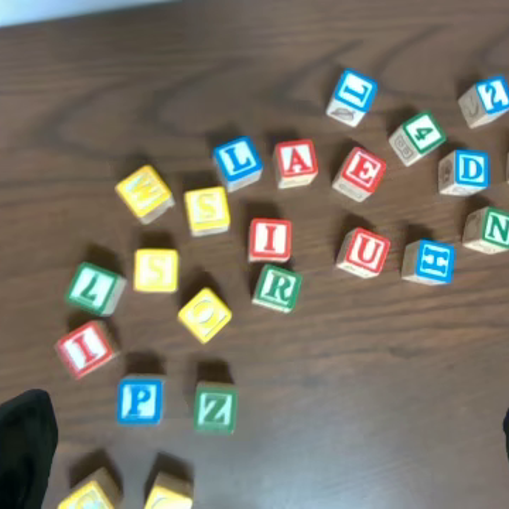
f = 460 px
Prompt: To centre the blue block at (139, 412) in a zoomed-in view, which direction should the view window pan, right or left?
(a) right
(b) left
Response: (b)

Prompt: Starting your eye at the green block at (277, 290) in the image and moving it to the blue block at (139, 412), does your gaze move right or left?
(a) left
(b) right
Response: (a)

